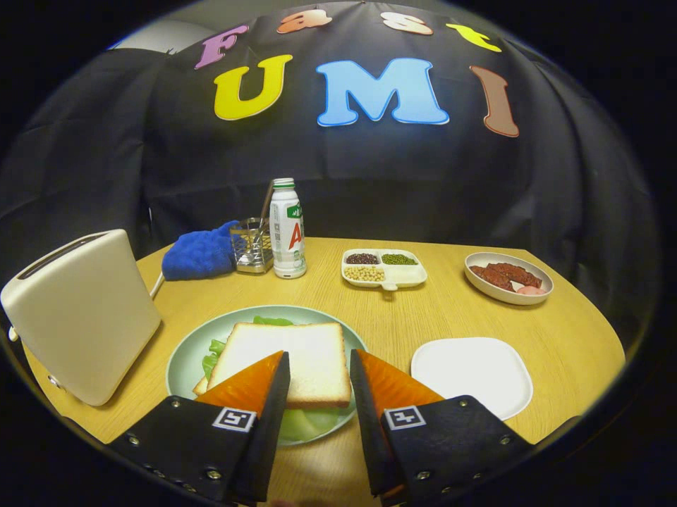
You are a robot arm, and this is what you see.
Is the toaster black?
No, it's cream-white.
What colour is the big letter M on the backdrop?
The letter M is blue.
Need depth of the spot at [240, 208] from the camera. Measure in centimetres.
69.1
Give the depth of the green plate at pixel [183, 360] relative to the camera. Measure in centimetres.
18.4
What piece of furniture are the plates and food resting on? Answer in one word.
Table
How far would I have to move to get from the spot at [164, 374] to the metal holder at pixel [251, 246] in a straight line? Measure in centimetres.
32.6
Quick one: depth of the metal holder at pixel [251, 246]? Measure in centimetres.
44.7
